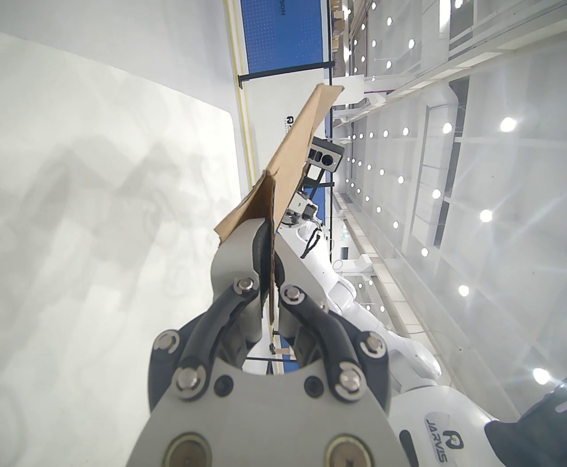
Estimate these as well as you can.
From the camera, the point at [480, 171] is more distant than the point at [423, 412] by 2.84 metres.
The scene depth at the point at [401, 72] is 4.41 metres.
Seen from the camera, the point at [413, 262] lies at a depth of 4.86 metres.
Measured from the camera, the point at [361, 24] is 5.03 metres away.
